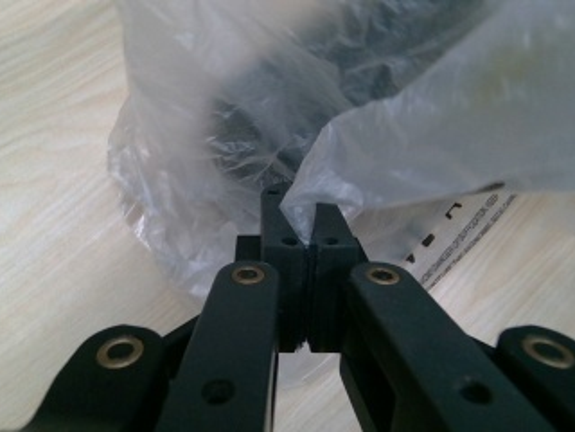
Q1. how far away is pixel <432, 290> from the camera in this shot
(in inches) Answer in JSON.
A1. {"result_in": 7.2}

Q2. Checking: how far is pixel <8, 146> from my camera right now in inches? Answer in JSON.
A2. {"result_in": 6.5}

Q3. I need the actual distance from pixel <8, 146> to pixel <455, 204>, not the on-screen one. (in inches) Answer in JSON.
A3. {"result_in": 8.3}

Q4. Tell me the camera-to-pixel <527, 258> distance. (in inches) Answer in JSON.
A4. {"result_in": 7.8}

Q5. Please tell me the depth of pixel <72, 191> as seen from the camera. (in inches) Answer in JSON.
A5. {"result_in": 6.5}

